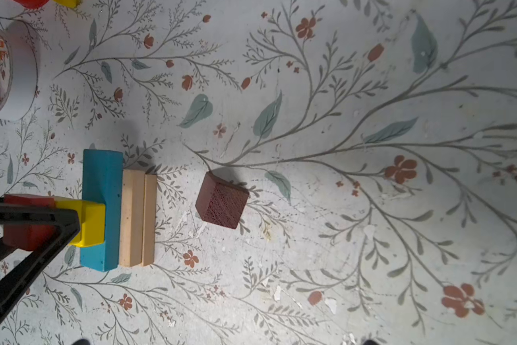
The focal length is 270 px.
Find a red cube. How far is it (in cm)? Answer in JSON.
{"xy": [222, 198], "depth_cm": 19.6}
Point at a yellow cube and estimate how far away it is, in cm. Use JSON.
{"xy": [90, 210], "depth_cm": 19.4}
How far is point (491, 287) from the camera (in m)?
0.14
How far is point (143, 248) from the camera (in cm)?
23.1
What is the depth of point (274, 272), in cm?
19.7
